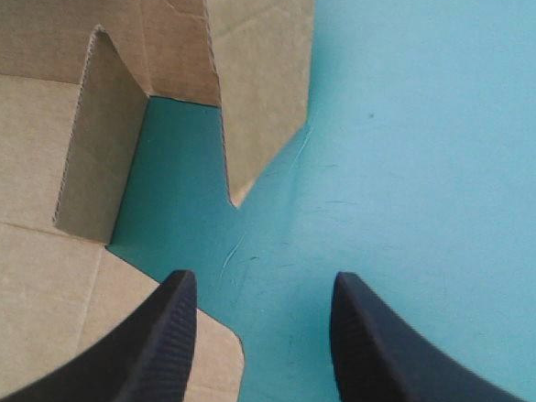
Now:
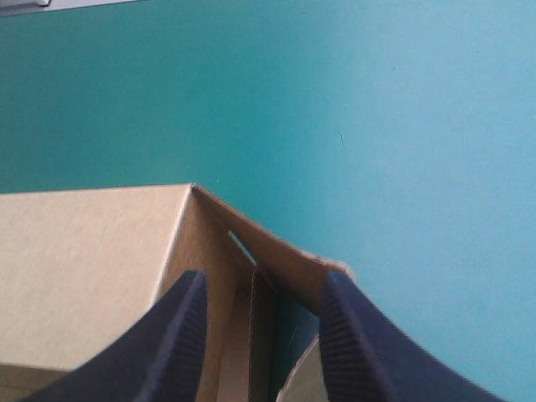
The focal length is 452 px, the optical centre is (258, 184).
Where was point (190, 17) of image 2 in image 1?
out of view
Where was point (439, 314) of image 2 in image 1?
[524, 128]
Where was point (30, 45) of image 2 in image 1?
out of view
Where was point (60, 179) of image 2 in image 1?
out of view
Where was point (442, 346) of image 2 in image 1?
[523, 169]
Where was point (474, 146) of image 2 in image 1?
out of view
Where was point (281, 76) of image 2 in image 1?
out of view
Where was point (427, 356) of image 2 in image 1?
on the gripper
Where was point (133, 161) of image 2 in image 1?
out of view
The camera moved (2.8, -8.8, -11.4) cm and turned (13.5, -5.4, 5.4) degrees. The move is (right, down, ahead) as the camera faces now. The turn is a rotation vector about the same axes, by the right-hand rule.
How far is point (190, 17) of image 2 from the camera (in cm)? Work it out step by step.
Match in image 1: out of view, so can't triangulate
Estimated depth ≈ 58.2 cm
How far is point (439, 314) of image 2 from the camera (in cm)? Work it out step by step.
Match in image 1: (524, 128)
Lens distortion: small
Without the rotation = (524, 128) rotated by (-13.5, 5.4, -5.4) degrees = (581, 206)
Shift in x = 581 − 439 = 142 px
Pixels from centre = 581 − 258 = 323 px
Depth = (focal length × move right − pixels from centre × move ahead) ÷ shift = (452 × 2.8 − 323 × (-11.4)) ÷ 142 = (1265.6 − (-3682.2)) ÷ 142 = 4947.8 ÷ 142 = 34.8 cm
